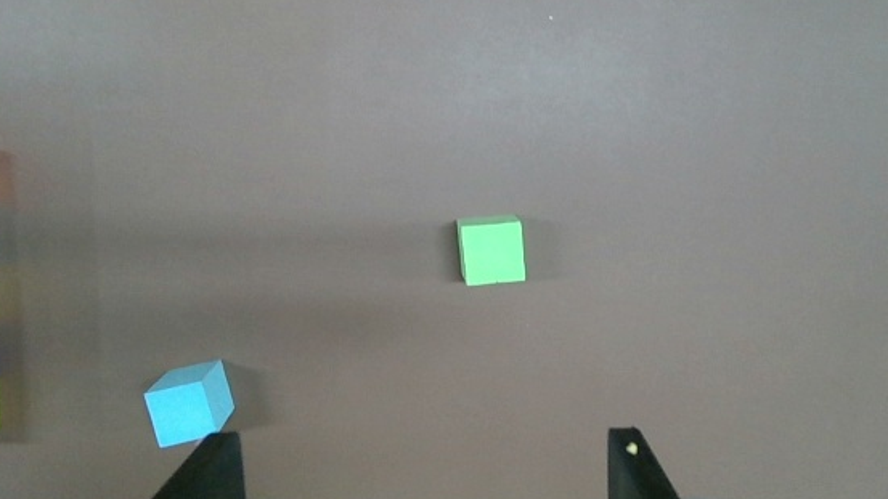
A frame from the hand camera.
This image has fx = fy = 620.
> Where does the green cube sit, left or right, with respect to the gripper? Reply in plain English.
To grasp the green cube, the jaws have to slide right.
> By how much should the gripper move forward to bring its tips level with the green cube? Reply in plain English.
Only counting the approach direction, the green cube is forward of the fingertip plane by 17.4 inches.
